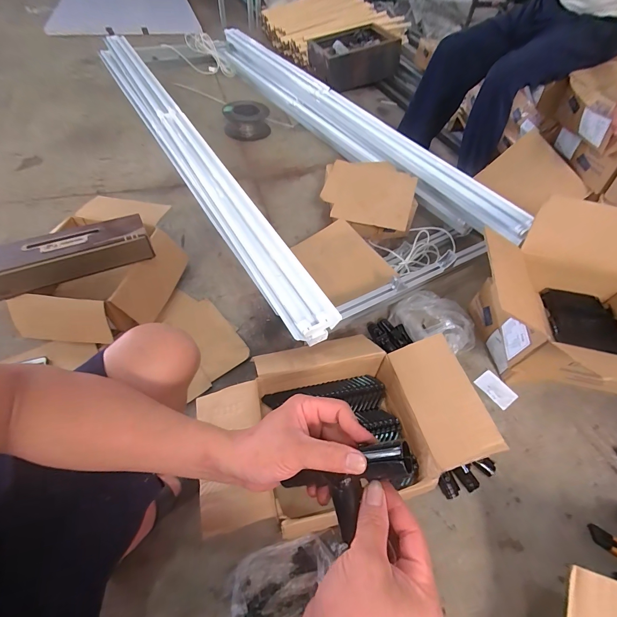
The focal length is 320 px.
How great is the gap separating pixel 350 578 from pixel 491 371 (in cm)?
83.2

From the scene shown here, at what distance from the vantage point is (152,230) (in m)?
1.05

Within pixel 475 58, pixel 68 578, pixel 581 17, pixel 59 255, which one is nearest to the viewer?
pixel 68 578

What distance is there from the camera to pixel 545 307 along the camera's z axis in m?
0.88

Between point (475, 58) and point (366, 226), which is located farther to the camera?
point (475, 58)

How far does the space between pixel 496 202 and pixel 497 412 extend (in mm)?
665

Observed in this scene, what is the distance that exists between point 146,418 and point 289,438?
0.508ft

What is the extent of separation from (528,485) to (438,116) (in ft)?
5.03

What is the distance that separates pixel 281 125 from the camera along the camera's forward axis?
6.166ft

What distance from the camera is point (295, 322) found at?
737 mm

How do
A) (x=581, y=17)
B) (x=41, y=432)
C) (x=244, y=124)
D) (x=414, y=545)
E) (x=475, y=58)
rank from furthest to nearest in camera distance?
1. (x=244, y=124)
2. (x=475, y=58)
3. (x=581, y=17)
4. (x=41, y=432)
5. (x=414, y=545)

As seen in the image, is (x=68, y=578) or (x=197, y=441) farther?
(x=68, y=578)

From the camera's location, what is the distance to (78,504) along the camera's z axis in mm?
392

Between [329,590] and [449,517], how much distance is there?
0.58m

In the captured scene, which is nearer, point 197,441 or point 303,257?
point 197,441

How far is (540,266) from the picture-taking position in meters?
0.87

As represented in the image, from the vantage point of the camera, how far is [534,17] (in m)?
1.21

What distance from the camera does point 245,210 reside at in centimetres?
108.8

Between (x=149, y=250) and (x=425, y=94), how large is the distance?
1.40 m

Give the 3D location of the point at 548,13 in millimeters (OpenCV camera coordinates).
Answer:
(871, -1069, 1174)

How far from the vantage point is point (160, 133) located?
154.8cm

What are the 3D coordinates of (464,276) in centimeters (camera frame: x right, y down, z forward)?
(54.7, -11.2, 113.5)

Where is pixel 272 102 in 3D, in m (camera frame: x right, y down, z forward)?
(-0.225, -1.281, 2.009)
